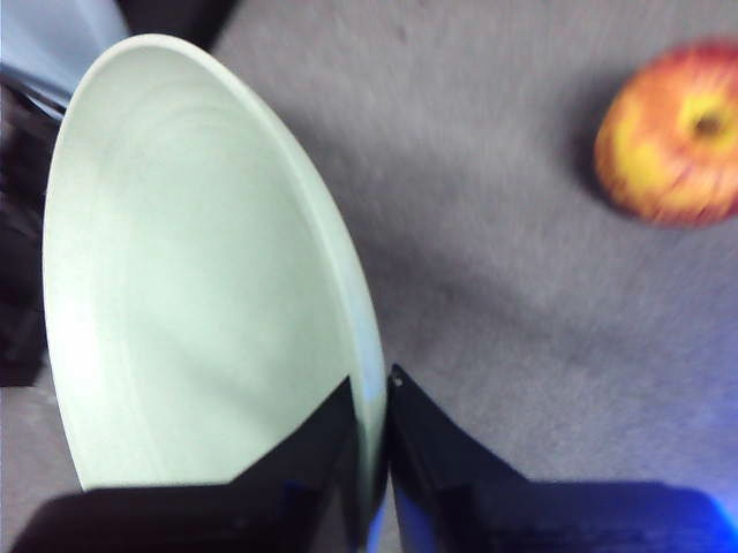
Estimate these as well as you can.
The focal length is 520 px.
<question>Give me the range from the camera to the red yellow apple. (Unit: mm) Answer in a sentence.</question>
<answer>From the lens, the red yellow apple is about 192mm away.</answer>
